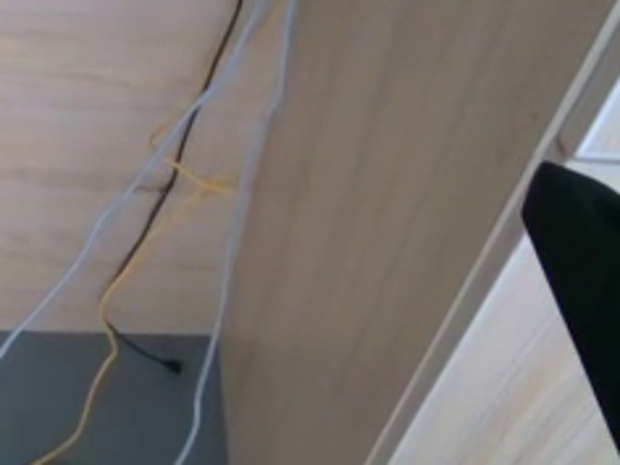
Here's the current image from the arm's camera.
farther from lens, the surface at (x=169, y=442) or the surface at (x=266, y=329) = the surface at (x=169, y=442)
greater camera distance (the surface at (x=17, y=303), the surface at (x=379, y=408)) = the surface at (x=17, y=303)
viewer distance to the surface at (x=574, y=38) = 0.43 m
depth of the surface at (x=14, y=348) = 1.28 m
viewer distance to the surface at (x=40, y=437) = 1.20 m
